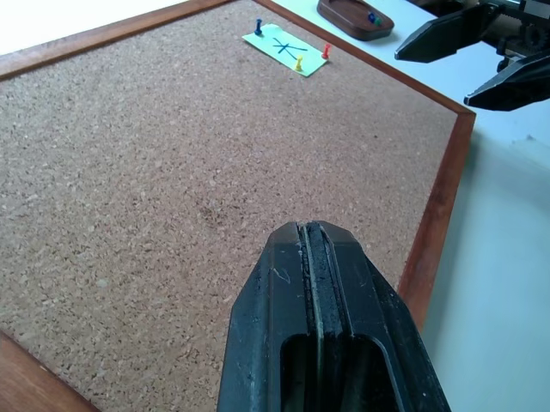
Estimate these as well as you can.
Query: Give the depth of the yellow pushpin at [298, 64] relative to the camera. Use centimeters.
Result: 30.6 centimeters
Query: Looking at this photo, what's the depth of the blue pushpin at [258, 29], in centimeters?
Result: 32.4 centimeters
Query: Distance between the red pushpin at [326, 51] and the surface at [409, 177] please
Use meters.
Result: 0.159 meters
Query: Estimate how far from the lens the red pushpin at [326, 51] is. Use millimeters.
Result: 330 millimeters
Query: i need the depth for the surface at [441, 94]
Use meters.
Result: 0.338 meters
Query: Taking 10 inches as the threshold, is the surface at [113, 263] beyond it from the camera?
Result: no
